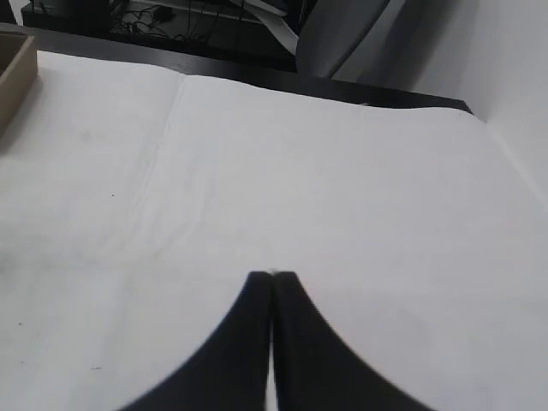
Q1. Say which is more distant from the camera: the surface at (216, 273) or the surface at (60, 106).
A1. The surface at (60, 106).

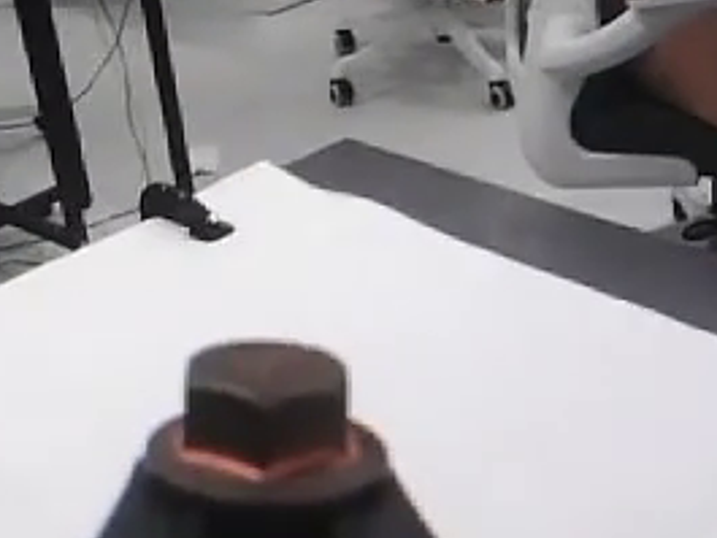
Q2. Say which is more distant from the camera: the surface at (66, 25) or the surface at (326, 414).
A2. The surface at (66, 25).

